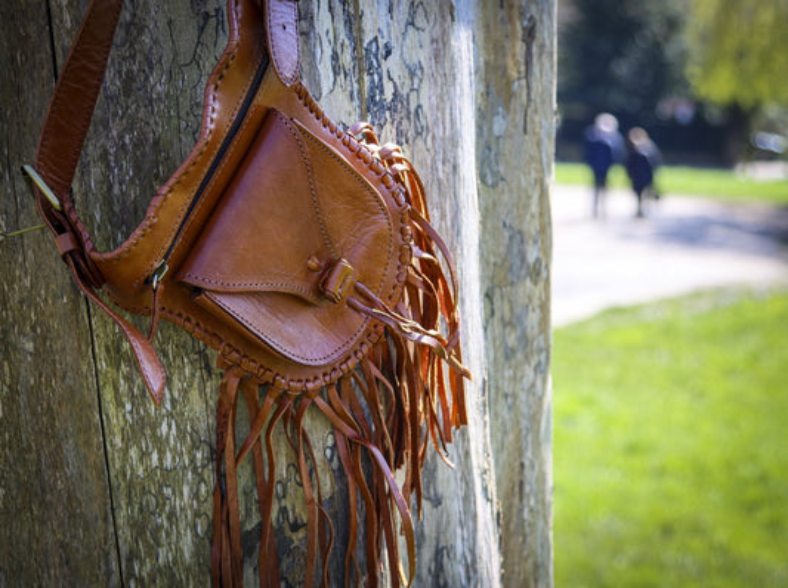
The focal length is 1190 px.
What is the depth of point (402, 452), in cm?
83.8
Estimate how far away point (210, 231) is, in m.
0.72
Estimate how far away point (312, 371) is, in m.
0.77
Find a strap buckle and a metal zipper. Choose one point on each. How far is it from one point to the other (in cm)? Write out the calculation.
Strap buckle: at (43, 186), depth ≈ 72.3 cm
Metal zipper: at (210, 172), depth ≈ 72.2 cm
Difference in the image plane ≈ 10.2 cm
Depth difference = 72.3 - 72.2 = 0.1 cm
Distance = sqrt(difference in the image plane^2 + depth difference^2) = sqrt(10.2^2 + 0.1^2) = 10.2 cm
